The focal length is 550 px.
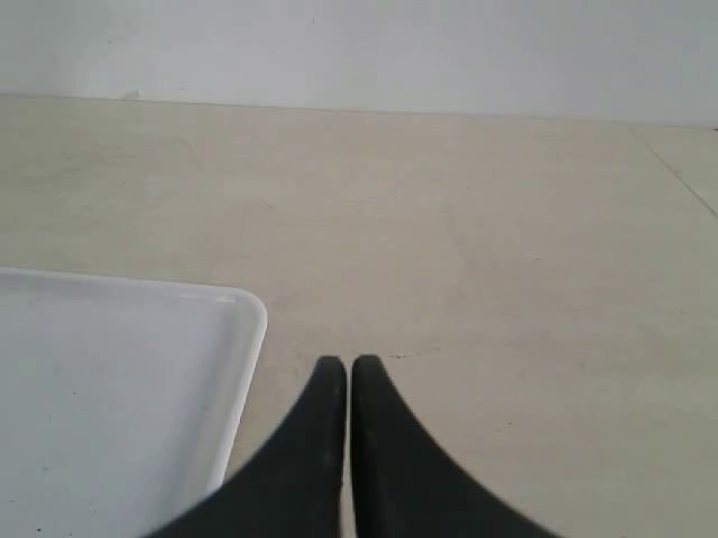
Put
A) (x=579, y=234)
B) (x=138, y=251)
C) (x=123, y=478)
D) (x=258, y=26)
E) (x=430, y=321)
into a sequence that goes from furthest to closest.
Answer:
(x=258, y=26), (x=579, y=234), (x=138, y=251), (x=430, y=321), (x=123, y=478)

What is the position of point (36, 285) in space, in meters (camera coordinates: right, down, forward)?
(-0.224, 0.028, 0.390)

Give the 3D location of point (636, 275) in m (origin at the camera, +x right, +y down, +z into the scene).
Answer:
(0.217, 0.023, 0.434)

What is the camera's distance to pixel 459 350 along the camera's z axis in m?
0.36

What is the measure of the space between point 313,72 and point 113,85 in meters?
0.24

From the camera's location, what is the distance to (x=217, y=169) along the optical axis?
54.1 centimetres

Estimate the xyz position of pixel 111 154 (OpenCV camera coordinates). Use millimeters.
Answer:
(-246, -92, 556)

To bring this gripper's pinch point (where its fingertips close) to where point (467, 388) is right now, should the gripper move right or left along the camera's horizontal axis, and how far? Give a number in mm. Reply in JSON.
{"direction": "right", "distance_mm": 66}

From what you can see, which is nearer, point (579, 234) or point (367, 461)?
point (367, 461)

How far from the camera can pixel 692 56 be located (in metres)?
0.63

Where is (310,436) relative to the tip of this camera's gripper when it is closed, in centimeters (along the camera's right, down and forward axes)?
(-0.7, -0.3, -3.7)

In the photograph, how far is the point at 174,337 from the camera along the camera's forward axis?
0.35 m

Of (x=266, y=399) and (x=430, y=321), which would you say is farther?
(x=430, y=321)

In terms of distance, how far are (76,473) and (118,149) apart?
0.37m

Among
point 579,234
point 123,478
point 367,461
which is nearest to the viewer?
point 367,461

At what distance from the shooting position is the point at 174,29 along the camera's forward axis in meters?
0.62

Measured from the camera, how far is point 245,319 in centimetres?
37.0

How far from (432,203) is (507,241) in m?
0.08

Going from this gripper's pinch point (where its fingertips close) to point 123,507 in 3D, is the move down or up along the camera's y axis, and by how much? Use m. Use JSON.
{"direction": "down", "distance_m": 0.092}

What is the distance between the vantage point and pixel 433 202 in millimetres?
510

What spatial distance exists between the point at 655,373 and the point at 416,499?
33.9 cm

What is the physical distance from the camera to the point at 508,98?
66.6 centimetres

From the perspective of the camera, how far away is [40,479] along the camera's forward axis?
272 mm

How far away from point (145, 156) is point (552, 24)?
0.46m

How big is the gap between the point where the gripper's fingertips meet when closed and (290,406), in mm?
206

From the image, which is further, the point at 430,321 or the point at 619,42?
the point at 619,42
